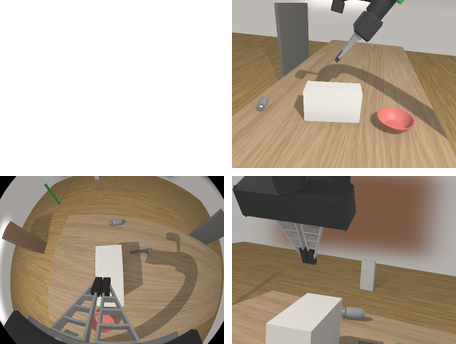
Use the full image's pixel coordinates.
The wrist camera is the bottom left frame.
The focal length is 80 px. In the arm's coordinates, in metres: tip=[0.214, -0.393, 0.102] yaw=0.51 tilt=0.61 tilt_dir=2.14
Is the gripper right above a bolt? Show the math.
Bolt: pixel (137, 252)
Spot straight below the gripper: (108, 277)
Gap right in the picture: about 0.086 m
Gap up in the picture: about 0.082 m
Picture right, in the arm's axes = (cos(yaw), sin(yaw)) = (cos(0.51), sin(0.51)) = (0.873, 0.488)
Picture up, in the arm's axes = (-sin(yaw), cos(yaw)) = (-0.488, 0.873)
Move = gap right * picture right + gap up * picture up = 0.086 * (0.873, 0.488) + 0.082 * (-0.488, 0.873) = (0.035, 0.114) m
Goal = tip + move = (0.214, -0.393) + (0.035, 0.114) = (0.249, -0.279) m
Length of the move = sqrt(0.035^2 + 0.114^2) = 0.119 m
Lined up (within 0.02 m)? 0.119 >= 0.02, so no
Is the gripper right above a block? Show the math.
Block: pixel (111, 269)
Spot straight below the gripper: (108, 277)
Gap right in the picture: about 0.005 m
Gap up in the picture: about 0.019 m
Picture right, in the arm's axes = (cos(yaw), sin(yaw)) = (cos(0.51), sin(0.51)) = (0.873, 0.488)
Picture up, in the arm's axes = (-sin(yaw), cos(yaw)) = (-0.488, 0.873)
Move = gap right * picture right + gap up * picture up = 0.005 * (0.873, 0.488) + 0.019 * (-0.488, 0.873) = (-0.005, 0.019) m
Goal = tip + move = (0.214, -0.393) + (-0.005, 0.019) = (0.209, -0.374) m
Length of the move = sqrt((-0.005)^2 + 0.019^2) = 0.01965 m
Lined up (within 0.02 m)? 0.01965 < 0.02, so yes
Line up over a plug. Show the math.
Plug: pixel (116, 222)
Spot straight below the gripper: (108, 277)
Gap right in the picture: about 0.013 m
Gap up in the picture: about 0.198 m
Picture right, in the arm's axes = (cos(yaw), sin(yaw)) = (cos(0.51), sin(0.51)) = (0.873, 0.488)
Picture up, in the arm's axes = (-sin(yaw), cos(yaw)) = (-0.488, 0.873)
Move = gap right * picture right + gap up * picture up = 0.013 * (0.873, 0.488) + 0.198 * (-0.488, 0.873) = (-0.085, 0.179) m
Goal = tip + move = (0.214, -0.393) + (-0.085, 0.179) = (0.129, -0.214) m
Length of the move = sqrt((-0.085)^2 + 0.179^2) = 0.198 m
Lined up before moving (within 0.02 m)? 0.198 >= 0.02, so no
